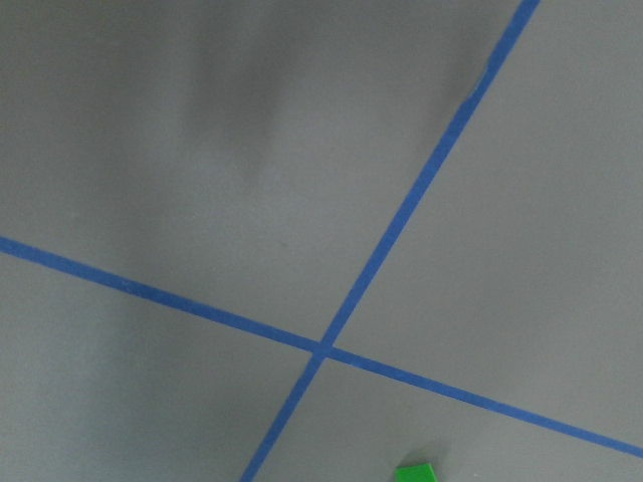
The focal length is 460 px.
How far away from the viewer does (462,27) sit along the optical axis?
0.260 meters

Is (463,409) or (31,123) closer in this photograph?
(31,123)

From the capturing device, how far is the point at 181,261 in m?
0.293

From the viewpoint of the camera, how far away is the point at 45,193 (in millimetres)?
264

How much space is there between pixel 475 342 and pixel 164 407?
23.6cm

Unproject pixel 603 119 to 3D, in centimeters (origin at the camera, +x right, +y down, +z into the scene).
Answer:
(17.9, -7.6, 29.5)

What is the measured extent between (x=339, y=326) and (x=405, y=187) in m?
0.110

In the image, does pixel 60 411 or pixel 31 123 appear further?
pixel 60 411

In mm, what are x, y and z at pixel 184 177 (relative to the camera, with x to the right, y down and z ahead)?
(-81, -36, 272)

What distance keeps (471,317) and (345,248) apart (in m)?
0.115

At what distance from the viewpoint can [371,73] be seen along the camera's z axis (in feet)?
0.862

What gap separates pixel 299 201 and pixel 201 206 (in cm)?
6.0

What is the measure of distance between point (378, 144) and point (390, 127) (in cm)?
1.2

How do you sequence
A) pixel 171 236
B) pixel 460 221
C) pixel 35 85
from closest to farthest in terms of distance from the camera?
pixel 35 85 → pixel 171 236 → pixel 460 221

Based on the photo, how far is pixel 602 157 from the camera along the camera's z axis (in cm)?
30.6

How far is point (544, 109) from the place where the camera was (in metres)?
0.286

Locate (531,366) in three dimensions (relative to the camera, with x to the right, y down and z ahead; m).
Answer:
(0.167, 0.101, 0.371)

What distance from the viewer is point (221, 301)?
1.012ft

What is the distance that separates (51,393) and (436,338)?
27.5 centimetres

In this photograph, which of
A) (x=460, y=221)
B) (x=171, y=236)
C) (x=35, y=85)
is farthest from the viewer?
(x=460, y=221)

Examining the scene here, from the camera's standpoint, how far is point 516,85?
0.911 ft

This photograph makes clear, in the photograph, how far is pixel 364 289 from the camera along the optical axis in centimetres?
32.0
